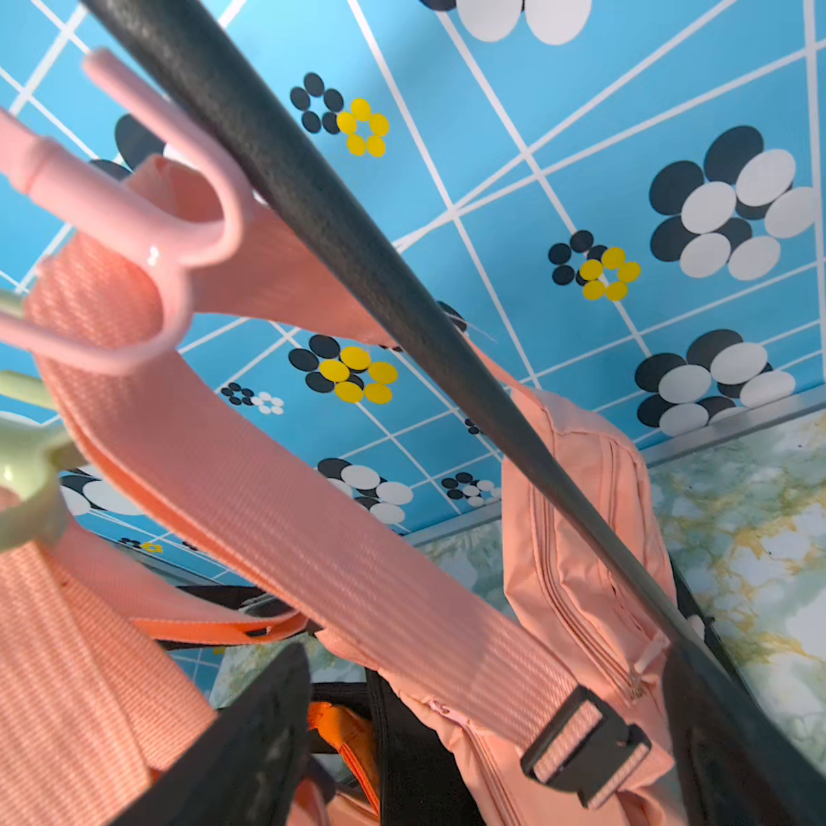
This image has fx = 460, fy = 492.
| the small black buckle at (626, 738) L/R of the gripper | Right. |
| Hand cam up/down from the tool axis for the small black buckle at (626, 738) | Down. |
| forward distance from the fingertips along the gripper's axis to the small black buckle at (626, 738) | 0.049 meters. |
